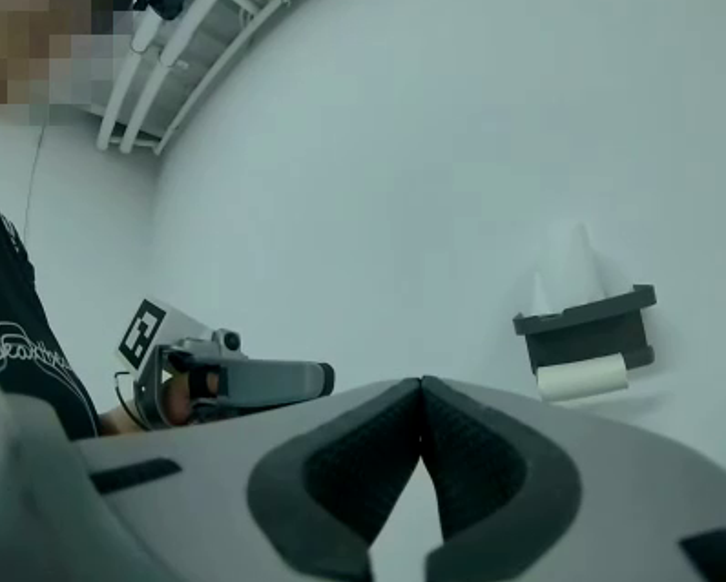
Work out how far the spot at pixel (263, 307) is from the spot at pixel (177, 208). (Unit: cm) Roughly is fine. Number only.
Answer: 99
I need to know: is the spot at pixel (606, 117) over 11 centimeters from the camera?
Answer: yes
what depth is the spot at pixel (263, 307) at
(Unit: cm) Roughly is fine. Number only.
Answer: 77
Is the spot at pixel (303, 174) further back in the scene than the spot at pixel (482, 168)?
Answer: yes
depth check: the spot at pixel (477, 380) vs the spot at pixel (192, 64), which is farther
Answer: spot at pixel (192, 64)
